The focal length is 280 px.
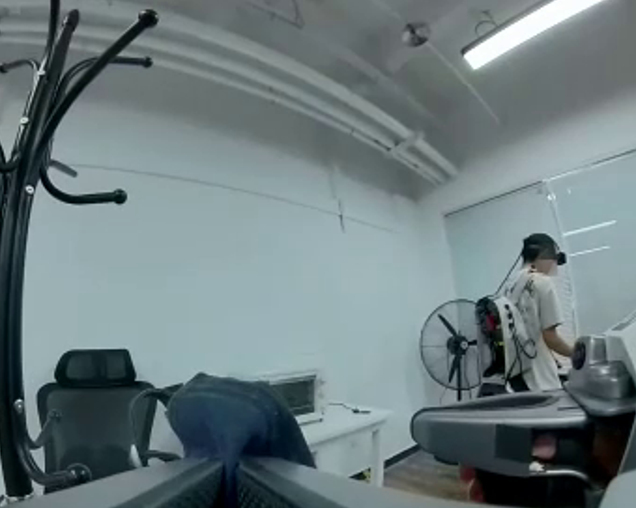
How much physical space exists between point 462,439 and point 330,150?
9.252 ft

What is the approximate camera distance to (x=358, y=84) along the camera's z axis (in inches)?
119.11

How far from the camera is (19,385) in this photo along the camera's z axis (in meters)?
0.163

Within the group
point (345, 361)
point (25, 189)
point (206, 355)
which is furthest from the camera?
point (345, 361)

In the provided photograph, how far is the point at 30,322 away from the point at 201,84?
6.691ft

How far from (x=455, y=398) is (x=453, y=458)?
3.115m

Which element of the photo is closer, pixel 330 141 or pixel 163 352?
pixel 163 352

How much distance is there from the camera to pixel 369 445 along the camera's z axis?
6.865 ft

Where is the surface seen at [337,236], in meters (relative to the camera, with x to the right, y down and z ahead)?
(0.160, -0.145, 2.416)

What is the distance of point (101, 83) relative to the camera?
4.779ft

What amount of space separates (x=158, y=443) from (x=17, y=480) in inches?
51.41

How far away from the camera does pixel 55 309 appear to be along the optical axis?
0.949 m

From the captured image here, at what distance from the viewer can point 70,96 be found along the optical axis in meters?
0.250

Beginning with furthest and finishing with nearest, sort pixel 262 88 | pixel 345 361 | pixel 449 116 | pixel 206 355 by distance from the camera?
pixel 449 116 > pixel 345 361 > pixel 262 88 > pixel 206 355

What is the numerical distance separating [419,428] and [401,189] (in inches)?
137.44

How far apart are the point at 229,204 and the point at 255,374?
3.736 feet

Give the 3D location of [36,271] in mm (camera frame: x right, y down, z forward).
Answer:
(-1316, 12, 933)

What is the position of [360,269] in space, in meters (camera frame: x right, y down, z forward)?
(0.355, 0.129, 2.490)

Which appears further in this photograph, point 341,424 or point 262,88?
point 262,88

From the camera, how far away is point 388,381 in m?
2.405

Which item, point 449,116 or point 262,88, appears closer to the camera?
point 262,88

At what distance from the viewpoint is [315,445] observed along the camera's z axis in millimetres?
1033

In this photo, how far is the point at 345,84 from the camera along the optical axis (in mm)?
2933
